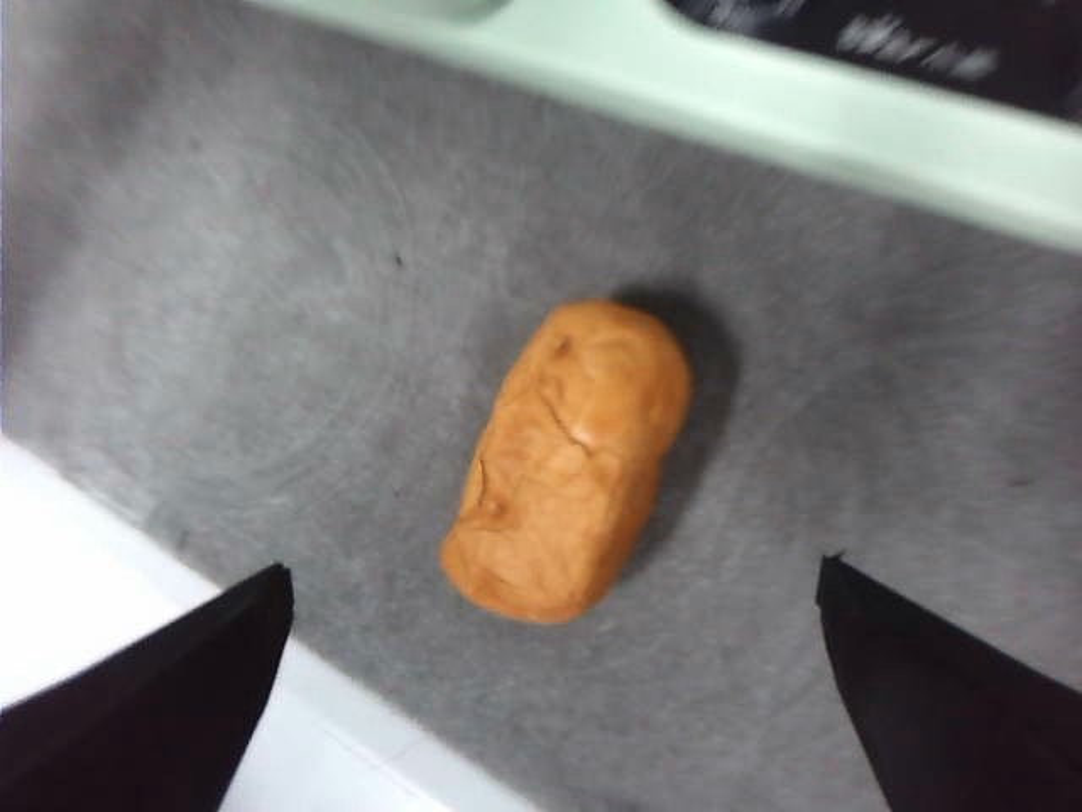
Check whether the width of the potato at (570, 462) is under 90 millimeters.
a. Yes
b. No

a.

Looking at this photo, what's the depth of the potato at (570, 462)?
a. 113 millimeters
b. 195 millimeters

b.

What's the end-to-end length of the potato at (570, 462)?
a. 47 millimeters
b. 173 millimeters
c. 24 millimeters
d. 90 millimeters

d.

